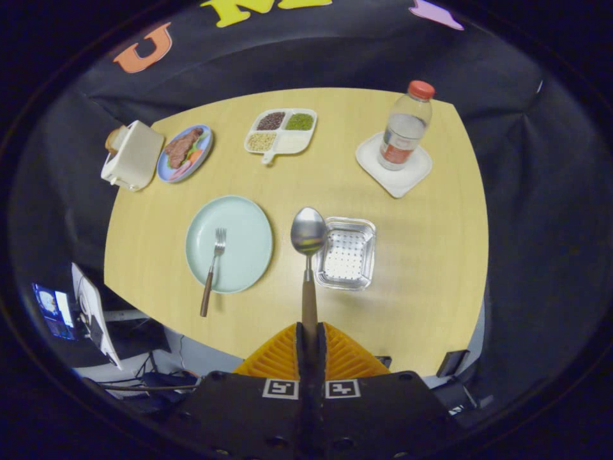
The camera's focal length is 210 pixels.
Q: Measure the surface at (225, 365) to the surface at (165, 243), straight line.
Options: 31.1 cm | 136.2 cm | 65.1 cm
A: 136.2 cm
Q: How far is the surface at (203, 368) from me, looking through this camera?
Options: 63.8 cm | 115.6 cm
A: 115.6 cm
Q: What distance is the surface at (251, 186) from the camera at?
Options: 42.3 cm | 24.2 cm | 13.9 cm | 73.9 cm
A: 42.3 cm
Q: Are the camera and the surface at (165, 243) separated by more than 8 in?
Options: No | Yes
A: Yes
